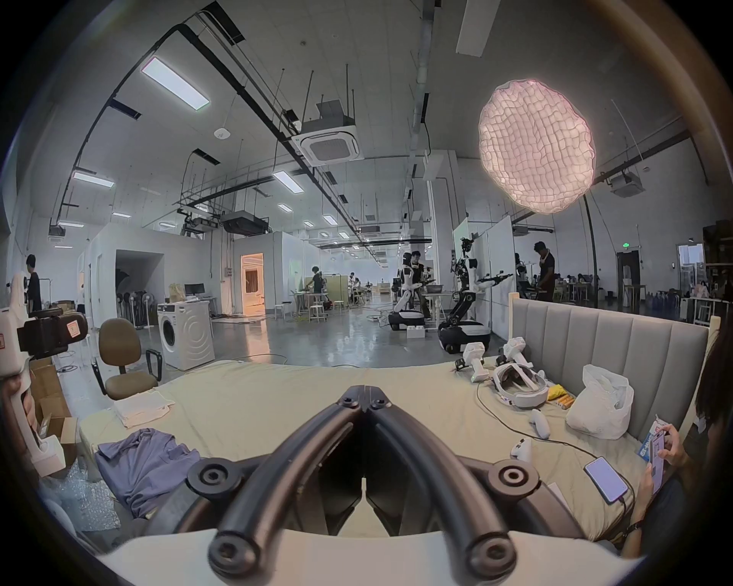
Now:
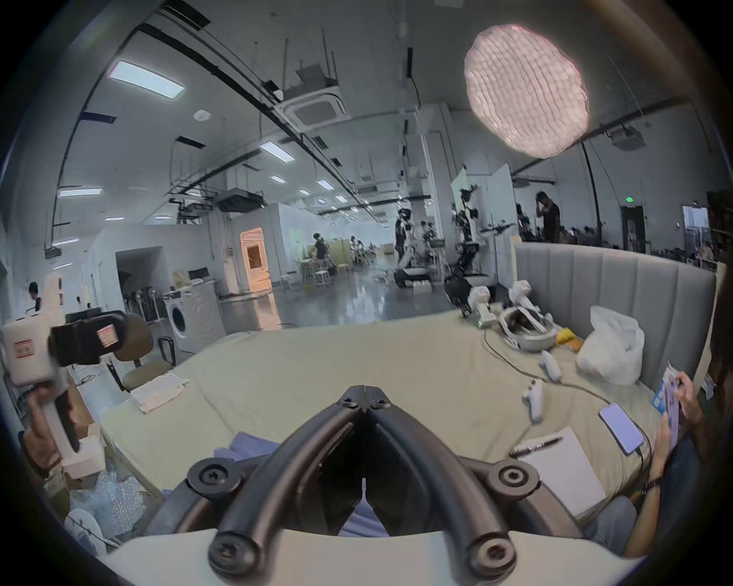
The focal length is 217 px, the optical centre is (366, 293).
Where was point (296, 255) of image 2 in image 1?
[293, 286]
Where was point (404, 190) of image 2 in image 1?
[406, 232]
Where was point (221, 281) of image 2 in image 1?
[216, 300]
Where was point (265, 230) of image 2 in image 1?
[265, 256]
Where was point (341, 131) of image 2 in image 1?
[351, 169]
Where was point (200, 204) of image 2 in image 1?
[206, 220]
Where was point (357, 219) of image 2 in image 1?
[357, 256]
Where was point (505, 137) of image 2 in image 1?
[511, 193]
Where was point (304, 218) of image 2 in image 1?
[306, 250]
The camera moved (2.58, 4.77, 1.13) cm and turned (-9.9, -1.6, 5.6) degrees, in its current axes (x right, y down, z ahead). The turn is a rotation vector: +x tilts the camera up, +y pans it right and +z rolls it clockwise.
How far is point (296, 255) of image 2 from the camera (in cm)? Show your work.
Same point in image 1: (293, 286)
Lens distortion: small
Without the rotation = (293, 286) rotated by (9.9, 1.6, -5.6) degrees = (296, 255)
Disparity in x = 296 - 296 = 0 px, too small to triangulate
Estimated depth ≈ 725.9 cm
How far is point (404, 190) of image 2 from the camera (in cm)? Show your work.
Same point in image 1: (406, 232)
Lens distortion: too large to triangulate
Estimated depth ≈ 710.3 cm
